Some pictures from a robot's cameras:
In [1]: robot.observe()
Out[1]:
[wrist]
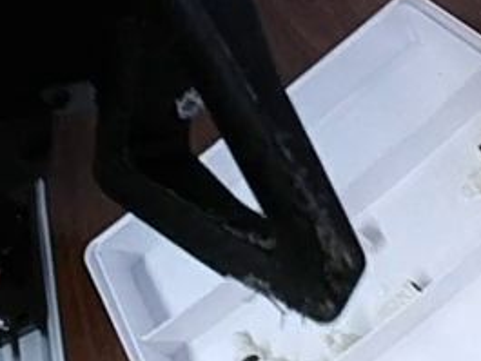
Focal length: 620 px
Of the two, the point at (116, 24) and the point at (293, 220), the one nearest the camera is the point at (293, 220).
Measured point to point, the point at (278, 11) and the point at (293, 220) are 17 inches apart.
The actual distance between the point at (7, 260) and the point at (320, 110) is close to 11 inches.
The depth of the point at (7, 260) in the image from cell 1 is 19 inches.
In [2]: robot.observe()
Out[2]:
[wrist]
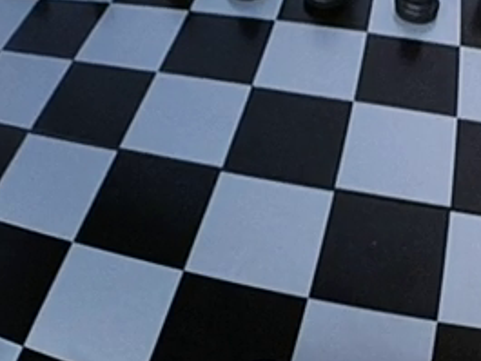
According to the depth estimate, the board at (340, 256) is 6 inches from the camera.
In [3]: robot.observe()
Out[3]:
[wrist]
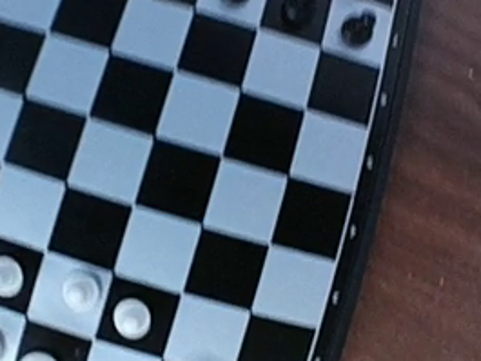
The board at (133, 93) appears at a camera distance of 11 inches.
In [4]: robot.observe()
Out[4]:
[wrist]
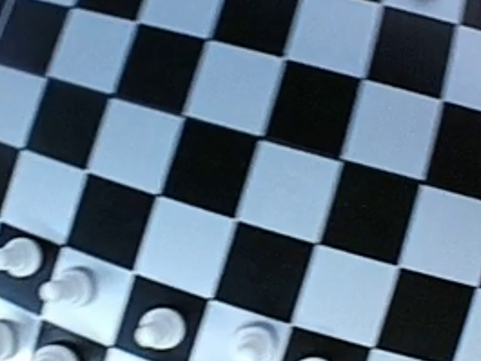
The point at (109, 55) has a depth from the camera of 10 inches.
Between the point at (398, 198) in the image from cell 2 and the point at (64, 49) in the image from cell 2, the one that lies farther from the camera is the point at (64, 49) in the image from cell 2.
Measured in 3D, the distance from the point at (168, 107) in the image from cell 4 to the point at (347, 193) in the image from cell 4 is 3 inches.
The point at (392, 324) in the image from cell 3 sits 12 inches from the camera.
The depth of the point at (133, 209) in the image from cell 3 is 11 inches.
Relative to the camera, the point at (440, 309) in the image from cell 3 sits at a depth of 12 inches.
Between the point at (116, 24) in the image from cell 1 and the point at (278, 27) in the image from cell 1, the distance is 15 inches.
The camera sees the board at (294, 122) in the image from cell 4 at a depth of 9 inches.
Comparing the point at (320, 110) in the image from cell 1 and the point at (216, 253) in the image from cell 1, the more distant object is the point at (320, 110) in the image from cell 1.
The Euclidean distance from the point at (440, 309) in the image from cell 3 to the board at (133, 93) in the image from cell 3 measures 7 inches.
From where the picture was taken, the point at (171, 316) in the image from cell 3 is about 11 inches away.
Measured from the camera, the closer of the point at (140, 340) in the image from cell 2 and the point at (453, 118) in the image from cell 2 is the point at (140, 340) in the image from cell 2.
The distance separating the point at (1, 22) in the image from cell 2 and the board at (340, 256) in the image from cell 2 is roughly 6 inches.
